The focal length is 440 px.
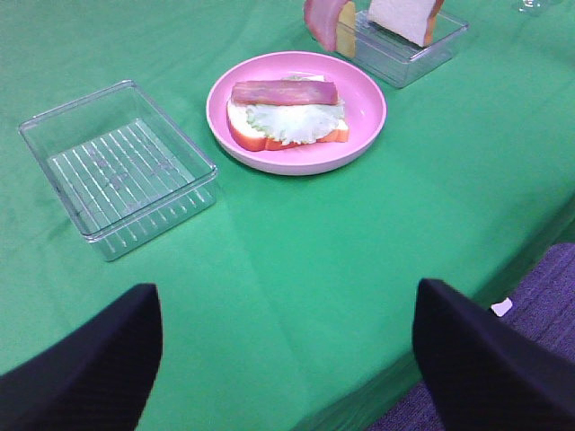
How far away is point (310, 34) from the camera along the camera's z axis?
0.679 m

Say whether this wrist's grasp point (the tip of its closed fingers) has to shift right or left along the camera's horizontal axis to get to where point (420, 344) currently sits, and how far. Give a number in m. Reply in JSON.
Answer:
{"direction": "right", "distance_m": 0.035}

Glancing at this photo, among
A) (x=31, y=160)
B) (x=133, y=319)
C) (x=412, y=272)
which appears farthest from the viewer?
(x=31, y=160)

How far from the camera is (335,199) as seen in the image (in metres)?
0.467

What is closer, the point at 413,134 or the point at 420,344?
the point at 420,344

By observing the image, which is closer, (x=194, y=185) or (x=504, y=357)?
(x=504, y=357)

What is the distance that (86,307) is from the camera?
0.388 meters

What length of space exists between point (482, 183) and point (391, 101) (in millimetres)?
162

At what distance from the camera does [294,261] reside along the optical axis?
41.7 centimetres

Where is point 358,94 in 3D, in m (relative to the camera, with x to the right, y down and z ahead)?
(0.091, -0.126, 0.554)

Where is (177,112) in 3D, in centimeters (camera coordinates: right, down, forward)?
(-13.6, -10.5, 55.9)

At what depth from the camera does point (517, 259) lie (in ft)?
1.469

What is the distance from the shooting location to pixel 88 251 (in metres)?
0.425

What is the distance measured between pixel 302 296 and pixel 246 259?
0.064 m

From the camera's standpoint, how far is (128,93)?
0.525 m

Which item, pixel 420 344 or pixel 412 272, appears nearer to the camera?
pixel 420 344

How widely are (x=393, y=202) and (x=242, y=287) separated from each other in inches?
7.18

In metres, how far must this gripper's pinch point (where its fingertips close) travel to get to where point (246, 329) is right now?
0.268

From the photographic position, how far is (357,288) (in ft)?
1.311

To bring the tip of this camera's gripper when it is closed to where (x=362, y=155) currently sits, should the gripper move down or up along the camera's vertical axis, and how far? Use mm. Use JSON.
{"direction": "up", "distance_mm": 78}

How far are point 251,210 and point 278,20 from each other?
0.387 metres

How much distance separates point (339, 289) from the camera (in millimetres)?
399

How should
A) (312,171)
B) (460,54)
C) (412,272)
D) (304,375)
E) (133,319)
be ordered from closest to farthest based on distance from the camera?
1. (133,319)
2. (304,375)
3. (412,272)
4. (312,171)
5. (460,54)

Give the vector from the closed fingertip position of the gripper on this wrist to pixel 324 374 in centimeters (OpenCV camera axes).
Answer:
(3.1, 11.0, 23.1)

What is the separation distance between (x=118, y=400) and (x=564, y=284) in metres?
1.389

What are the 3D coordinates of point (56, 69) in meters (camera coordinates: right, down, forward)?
(-0.318, -0.175, 0.619)

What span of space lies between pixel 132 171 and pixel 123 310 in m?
0.419
